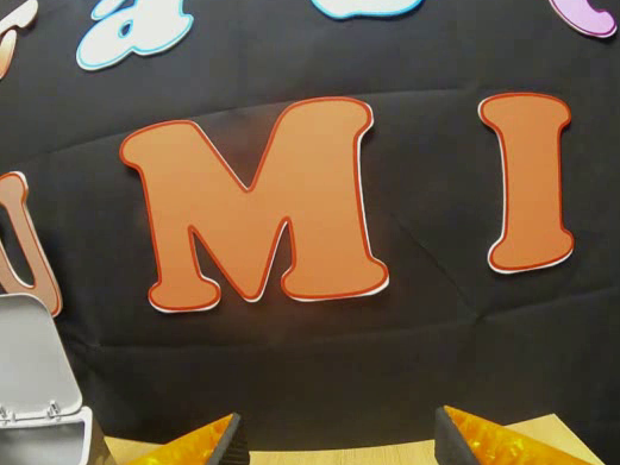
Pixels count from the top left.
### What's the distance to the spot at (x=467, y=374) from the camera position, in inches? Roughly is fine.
21

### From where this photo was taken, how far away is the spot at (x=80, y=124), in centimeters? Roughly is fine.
51

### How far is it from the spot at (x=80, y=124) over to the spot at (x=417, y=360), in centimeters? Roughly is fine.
69

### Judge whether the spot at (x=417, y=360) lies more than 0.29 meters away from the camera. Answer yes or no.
Yes.

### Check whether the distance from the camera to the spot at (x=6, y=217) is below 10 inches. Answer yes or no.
No.

